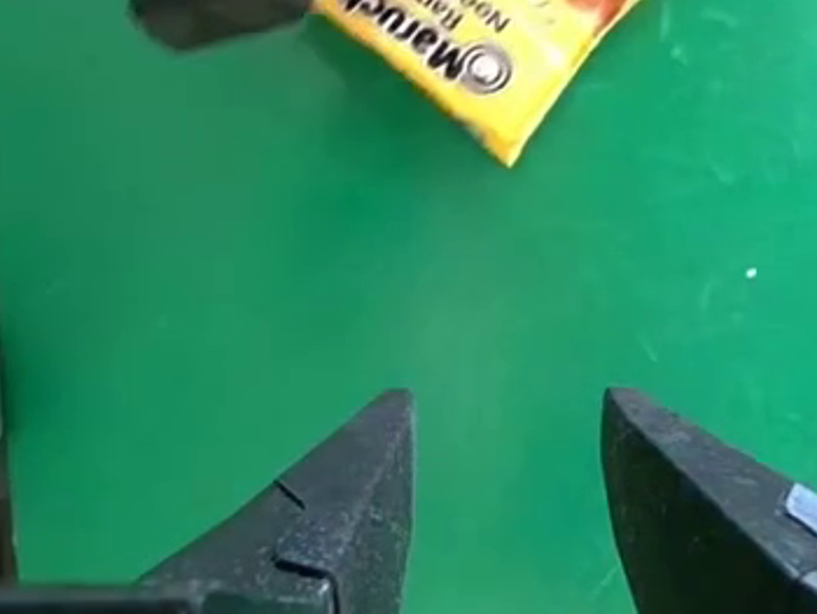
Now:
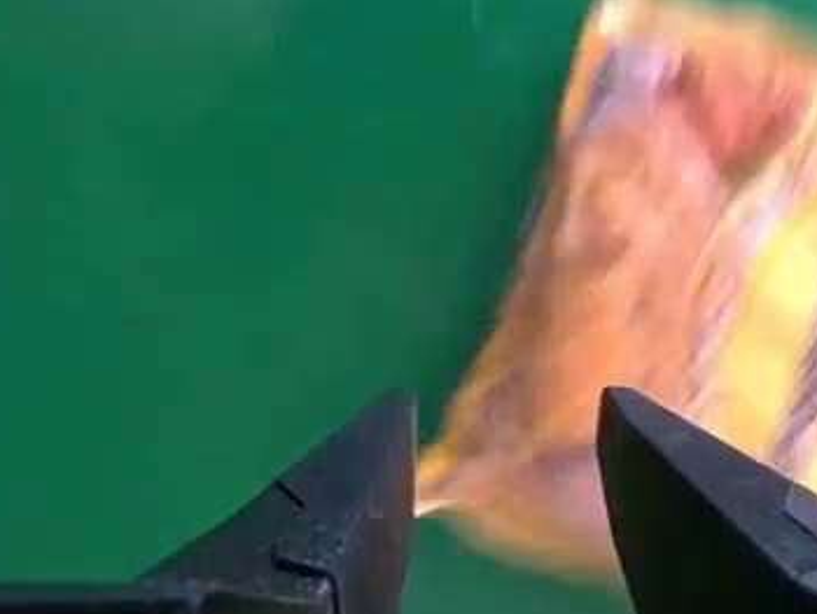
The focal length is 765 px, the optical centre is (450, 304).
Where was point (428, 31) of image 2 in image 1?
[641, 42]
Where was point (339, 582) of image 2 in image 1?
on the gripper
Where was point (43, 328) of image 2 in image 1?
[357, 189]
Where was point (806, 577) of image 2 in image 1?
on the gripper
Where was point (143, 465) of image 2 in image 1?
[410, 287]
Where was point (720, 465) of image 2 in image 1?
on the gripper
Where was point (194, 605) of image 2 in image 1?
on the gripper
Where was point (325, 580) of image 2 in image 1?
on the gripper
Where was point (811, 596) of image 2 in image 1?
on the gripper
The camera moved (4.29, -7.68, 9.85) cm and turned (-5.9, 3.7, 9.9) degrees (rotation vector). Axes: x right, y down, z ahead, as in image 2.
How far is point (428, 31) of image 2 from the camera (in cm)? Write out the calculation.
Same point in image 1: (641, 42)
Lens distortion: small
With the camera's turn undone = (641, 42) rotated by (5.9, -3.7, -9.9) degrees = (541, -71)
Shift in x = 541 - 428 = 113 px
Pixels from centre = 541 - 450 = 91 px
Depth = (focal length · move right - pixels from centre · move ahead) / shift = (765 · 4.29 - 91 · 9.85) / 113 = (3281.85 - 896.35) / 113 = 2385.5 / 113 = 21.1 cm
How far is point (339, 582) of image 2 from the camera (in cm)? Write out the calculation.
Same point in image 1: it moves with the camera, so can't triangulate
Estimated depth ≈ 5.9 cm
